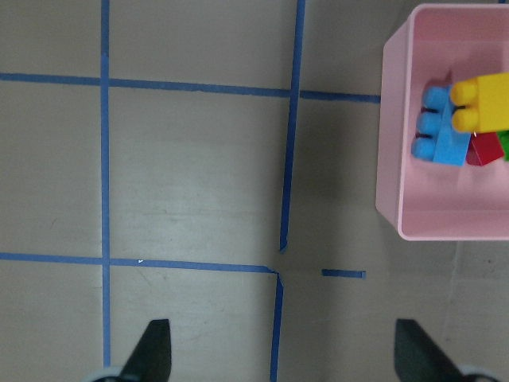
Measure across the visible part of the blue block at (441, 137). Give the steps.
True size ~ 7.4 cm
Endpoints: (436, 162), (450, 101)
Size in the image = sqrt((450 - 436)**2 + (162 - 101)**2) = 63 px
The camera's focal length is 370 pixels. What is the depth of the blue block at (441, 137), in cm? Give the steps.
Depth = focal length * true size / size in the image = 370 * 7.4 / 63 = 43.5 cm
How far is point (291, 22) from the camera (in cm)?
45.8
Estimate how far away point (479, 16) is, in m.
0.390
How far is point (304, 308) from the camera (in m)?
0.526
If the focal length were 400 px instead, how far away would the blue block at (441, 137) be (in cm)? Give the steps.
Depth = focal length * true size / size in the image = 400 * 7.4 / 63 = 47.0 cm
